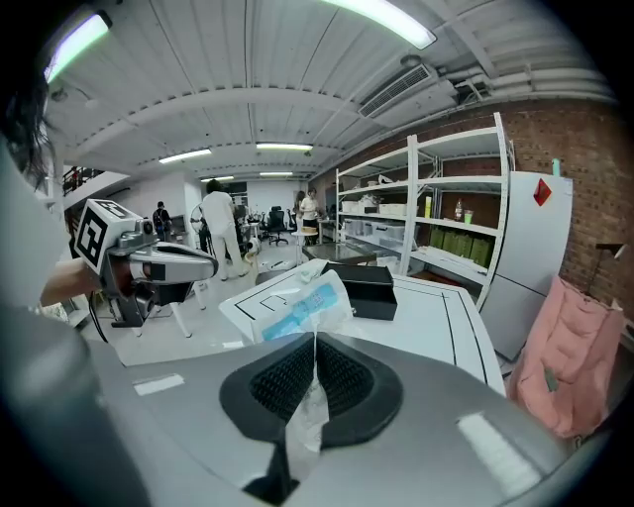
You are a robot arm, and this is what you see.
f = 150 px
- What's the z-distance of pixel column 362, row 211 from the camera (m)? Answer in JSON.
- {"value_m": 2.56}
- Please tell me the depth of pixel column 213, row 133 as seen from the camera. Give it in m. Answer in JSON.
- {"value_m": 2.26}
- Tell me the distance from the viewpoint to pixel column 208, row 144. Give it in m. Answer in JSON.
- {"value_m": 2.62}
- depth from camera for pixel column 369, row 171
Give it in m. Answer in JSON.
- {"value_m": 2.75}
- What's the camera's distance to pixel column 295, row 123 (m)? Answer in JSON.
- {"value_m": 2.48}
